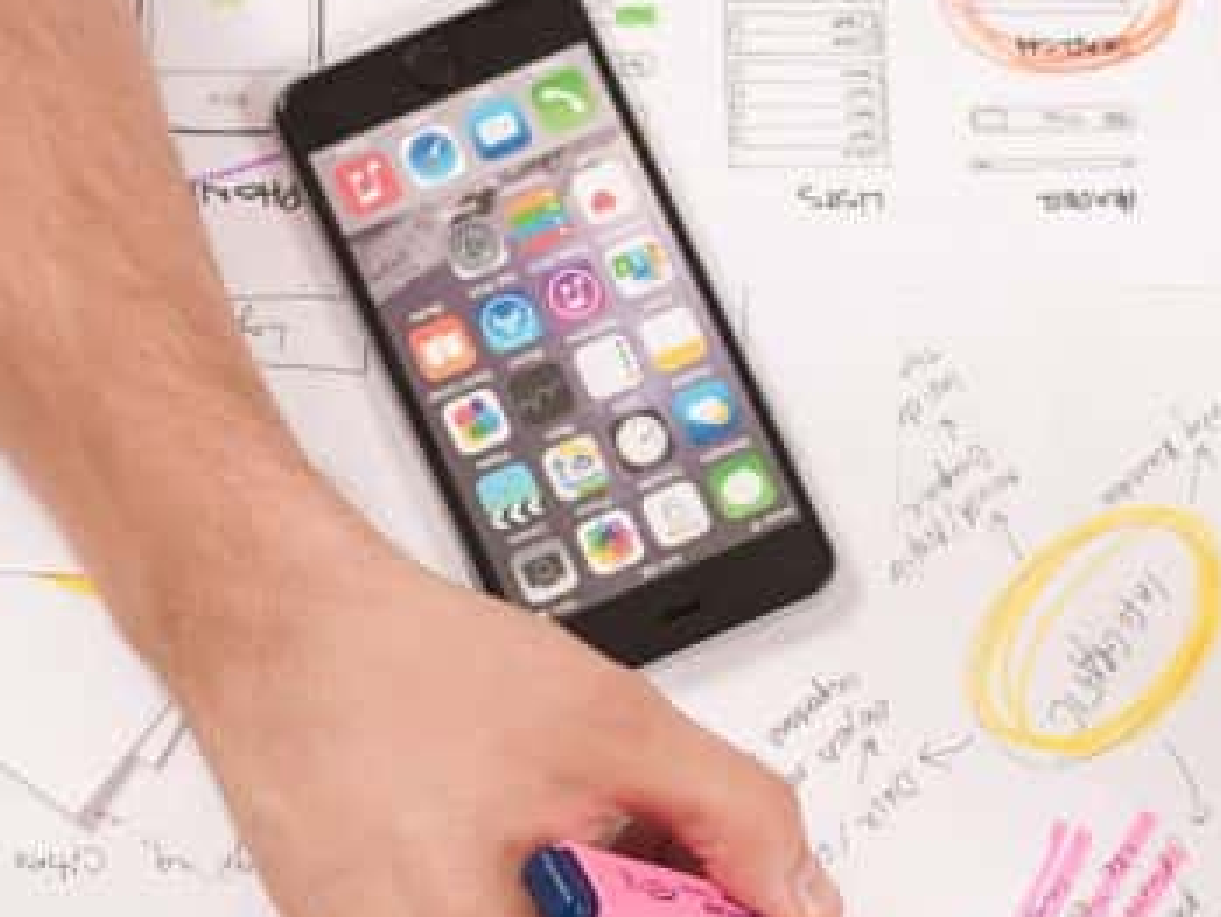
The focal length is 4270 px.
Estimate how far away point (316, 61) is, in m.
0.982
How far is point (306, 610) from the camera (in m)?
0.908
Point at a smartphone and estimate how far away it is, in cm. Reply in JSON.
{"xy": [554, 330], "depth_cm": 96.0}
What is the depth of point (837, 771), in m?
0.944
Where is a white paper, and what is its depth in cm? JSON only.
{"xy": [1180, 841], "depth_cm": 94.1}
